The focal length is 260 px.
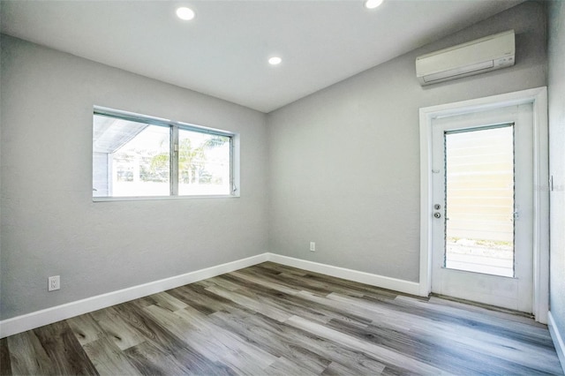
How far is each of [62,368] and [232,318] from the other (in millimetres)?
1246

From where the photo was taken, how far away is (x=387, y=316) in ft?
8.11

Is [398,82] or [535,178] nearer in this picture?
[535,178]

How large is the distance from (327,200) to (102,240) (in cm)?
275

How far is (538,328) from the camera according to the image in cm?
222

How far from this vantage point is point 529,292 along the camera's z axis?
2.48 metres

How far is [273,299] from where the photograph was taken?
9.52 ft

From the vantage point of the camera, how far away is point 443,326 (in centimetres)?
228

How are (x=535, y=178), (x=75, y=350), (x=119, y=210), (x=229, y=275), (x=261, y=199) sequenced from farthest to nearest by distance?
(x=261, y=199)
(x=229, y=275)
(x=119, y=210)
(x=535, y=178)
(x=75, y=350)

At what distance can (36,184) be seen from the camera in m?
2.32

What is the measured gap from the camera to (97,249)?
265cm

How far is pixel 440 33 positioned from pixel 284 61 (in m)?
1.67

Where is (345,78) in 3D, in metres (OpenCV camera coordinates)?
(0.86, -1.48, 3.55)

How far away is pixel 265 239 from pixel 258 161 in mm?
1343

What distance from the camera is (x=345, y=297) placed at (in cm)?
295

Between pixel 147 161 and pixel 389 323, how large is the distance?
10.2 ft

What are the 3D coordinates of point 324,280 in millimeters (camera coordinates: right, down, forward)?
(567, 1247, 3521)

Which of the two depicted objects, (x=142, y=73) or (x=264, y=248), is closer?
(x=142, y=73)

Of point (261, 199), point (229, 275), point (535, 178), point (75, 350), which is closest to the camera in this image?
point (75, 350)

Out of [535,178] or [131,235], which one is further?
[131,235]

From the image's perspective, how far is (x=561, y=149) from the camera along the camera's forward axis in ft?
5.98

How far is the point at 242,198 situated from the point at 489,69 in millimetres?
3364

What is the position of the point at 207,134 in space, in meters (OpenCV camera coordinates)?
(-1.10, -0.78, 3.83)
